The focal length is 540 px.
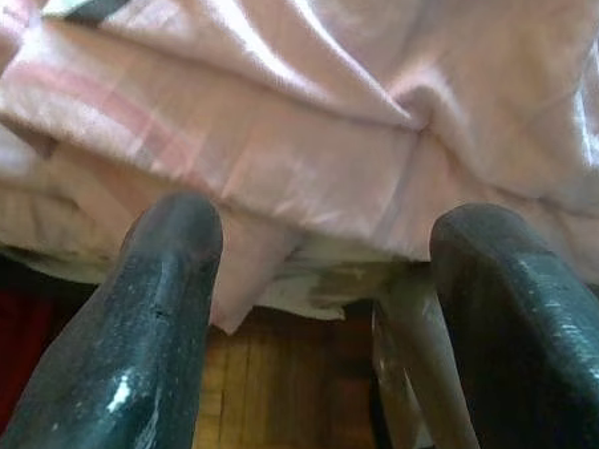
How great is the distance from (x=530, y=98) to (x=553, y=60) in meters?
0.016

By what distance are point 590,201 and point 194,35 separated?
17.1 centimetres

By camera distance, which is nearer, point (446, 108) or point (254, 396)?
point (446, 108)

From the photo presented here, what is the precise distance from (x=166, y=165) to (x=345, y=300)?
0.256m

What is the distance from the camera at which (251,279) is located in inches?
9.54

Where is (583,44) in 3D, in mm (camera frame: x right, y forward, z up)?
(103, 191, 65)

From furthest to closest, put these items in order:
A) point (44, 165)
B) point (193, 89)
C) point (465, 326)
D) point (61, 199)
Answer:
1. point (61, 199)
2. point (44, 165)
3. point (193, 89)
4. point (465, 326)

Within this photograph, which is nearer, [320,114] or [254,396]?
[320,114]

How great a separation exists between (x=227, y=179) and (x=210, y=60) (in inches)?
1.82

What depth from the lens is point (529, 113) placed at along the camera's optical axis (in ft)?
0.673

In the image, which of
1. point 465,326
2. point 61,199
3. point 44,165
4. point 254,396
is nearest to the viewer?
point 465,326

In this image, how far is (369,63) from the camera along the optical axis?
20.5 centimetres

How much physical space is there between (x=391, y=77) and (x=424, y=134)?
0.030 metres

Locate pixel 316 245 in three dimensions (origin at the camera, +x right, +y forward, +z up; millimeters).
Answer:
(8, 269, -10)

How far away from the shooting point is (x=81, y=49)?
0.194 m

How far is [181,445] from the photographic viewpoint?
2.74 inches

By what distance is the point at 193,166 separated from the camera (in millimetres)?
206

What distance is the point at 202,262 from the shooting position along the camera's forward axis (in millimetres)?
82

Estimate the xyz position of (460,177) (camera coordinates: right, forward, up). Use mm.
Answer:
(69, 229, 20)

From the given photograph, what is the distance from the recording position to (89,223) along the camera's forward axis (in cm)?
25.4

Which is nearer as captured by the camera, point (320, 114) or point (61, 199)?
point (320, 114)

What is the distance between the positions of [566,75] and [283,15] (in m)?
0.107

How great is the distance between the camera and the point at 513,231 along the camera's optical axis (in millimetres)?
83
